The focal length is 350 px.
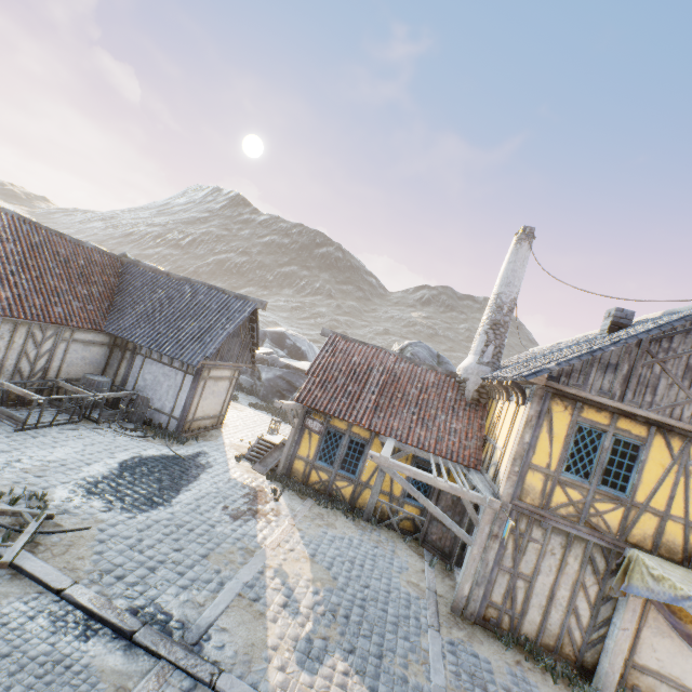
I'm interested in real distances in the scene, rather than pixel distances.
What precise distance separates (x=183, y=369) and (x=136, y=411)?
2305 millimetres

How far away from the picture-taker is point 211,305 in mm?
14617

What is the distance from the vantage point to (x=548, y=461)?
823 cm

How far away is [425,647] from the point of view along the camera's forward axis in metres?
6.99

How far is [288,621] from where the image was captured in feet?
21.3

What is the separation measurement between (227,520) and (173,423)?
5868 millimetres

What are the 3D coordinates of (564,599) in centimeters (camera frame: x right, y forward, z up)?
(503, 794, -582)

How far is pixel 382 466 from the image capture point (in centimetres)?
905

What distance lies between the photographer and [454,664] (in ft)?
22.3

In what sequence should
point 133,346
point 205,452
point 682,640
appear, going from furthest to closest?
point 133,346, point 205,452, point 682,640

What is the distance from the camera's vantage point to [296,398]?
12.4 metres

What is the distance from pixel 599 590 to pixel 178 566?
30.1ft

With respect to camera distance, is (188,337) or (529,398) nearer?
(529,398)

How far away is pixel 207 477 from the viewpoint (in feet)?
35.9

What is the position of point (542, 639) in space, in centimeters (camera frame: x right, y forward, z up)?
(451, 796, -675)

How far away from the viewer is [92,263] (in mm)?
14531

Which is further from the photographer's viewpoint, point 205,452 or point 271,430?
point 205,452

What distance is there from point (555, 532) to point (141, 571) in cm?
889

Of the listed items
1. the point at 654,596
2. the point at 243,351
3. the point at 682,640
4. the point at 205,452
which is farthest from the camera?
the point at 243,351

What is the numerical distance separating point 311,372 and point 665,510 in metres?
10.4

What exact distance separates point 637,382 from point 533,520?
3.97m

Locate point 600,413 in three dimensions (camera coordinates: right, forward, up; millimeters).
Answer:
(5979, 8125, -1587)

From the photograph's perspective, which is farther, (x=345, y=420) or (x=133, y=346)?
(x=133, y=346)
